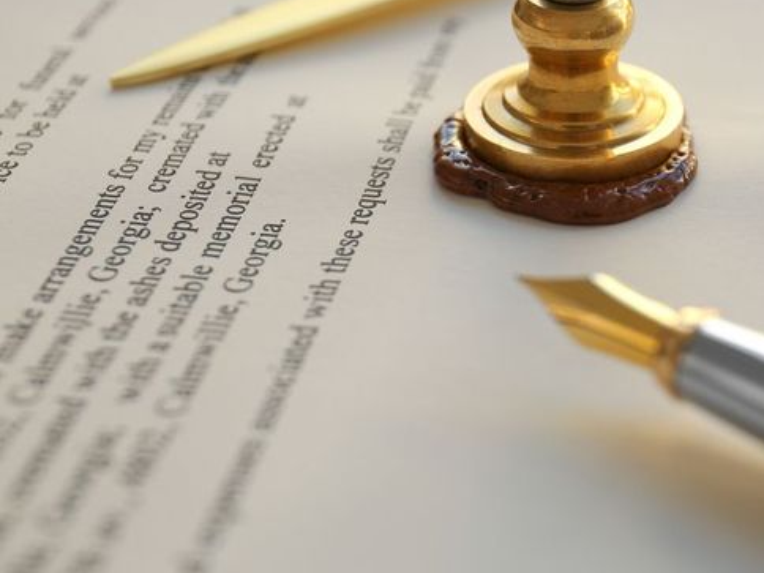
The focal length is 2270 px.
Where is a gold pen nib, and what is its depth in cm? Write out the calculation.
Pixel: (616, 319)
Endpoints: (521, 278), (681, 346)
Apparent size = √((681 − 521)² + (346 − 278)²) = 174 px
Actual size ≈ 1.8 cm
Distance = focal length × actual size ÷ apparent size = 2270 × 1.8 ÷ 174 = 23.5 cm
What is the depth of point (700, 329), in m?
0.23
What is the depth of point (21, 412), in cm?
23.9
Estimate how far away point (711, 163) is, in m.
0.28
